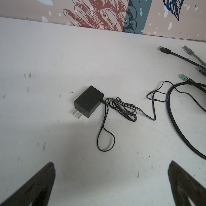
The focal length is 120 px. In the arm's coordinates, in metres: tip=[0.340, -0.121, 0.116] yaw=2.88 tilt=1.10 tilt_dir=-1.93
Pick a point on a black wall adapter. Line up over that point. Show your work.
Black wall adapter: at (89, 101)
Spot straight below the gripper: (96, 178)
Offset right in the picture ≈ -0.023 m
Offset up in the picture ≈ 0.111 m
Picture right, in the arm's axes = (cos(yaw), sin(yaw)) = (cos(2.88), sin(2.88)) = (-0.966, 0.259)
Picture up, in the arm's axes = (-sin(yaw), cos(yaw)) = (-0.259, -0.966)
Move = offset right × picture right + offset up × picture up = -0.023 × (-0.966, 0.259) + 0.111 × (-0.259, -0.966) = (-0.007, -0.113) m
Target = tip + move = (0.340, -0.121) + (-0.007, -0.113) = (0.333, -0.234) m
Length of the move = √((-0.007)² + (-0.113)²) = 0.113 m
Lined up already (within 0.02 m)? 0.113 ≥ 0.02, so no
